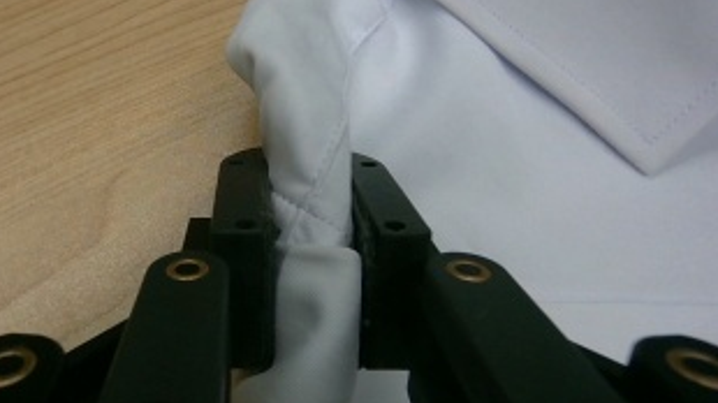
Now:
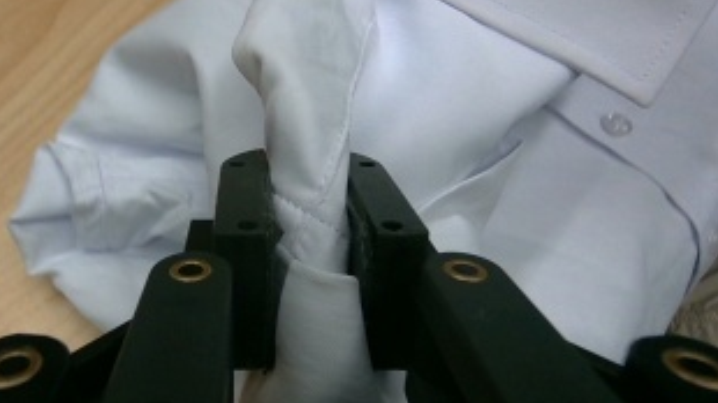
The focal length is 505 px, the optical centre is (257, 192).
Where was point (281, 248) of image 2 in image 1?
moved
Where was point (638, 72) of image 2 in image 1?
moved
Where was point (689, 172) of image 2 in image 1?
out of view
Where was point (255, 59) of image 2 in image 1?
moved
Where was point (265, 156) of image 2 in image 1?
moved
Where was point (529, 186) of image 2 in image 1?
out of view
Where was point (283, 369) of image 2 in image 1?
moved
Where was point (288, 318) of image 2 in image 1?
moved
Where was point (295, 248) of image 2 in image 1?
moved
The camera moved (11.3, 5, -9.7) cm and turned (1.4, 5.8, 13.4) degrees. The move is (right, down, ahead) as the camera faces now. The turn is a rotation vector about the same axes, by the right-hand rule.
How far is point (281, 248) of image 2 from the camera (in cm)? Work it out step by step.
Match in image 1: it moved, so can't triangulate
Estimated depth ≈ 9.2 cm
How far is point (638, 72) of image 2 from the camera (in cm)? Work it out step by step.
Match in image 1: it moved, so can't triangulate
Estimated depth ≈ 11.9 cm
